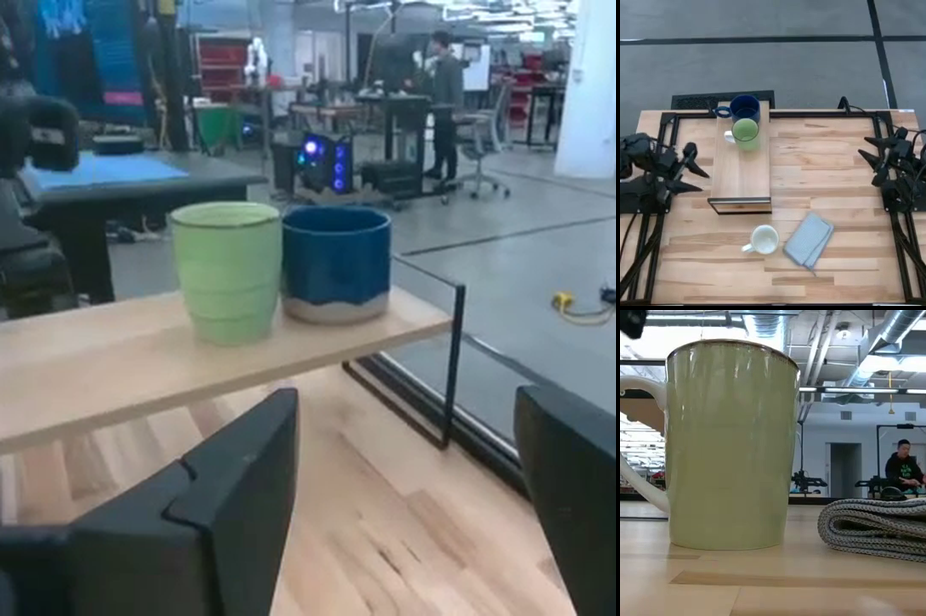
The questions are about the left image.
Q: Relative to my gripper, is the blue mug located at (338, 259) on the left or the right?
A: left
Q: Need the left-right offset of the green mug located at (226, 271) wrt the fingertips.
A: 10.8 centimeters to the left
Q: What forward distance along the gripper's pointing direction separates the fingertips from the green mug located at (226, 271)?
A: 31.2 centimeters
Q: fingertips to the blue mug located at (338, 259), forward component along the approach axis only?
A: 36.1 centimeters
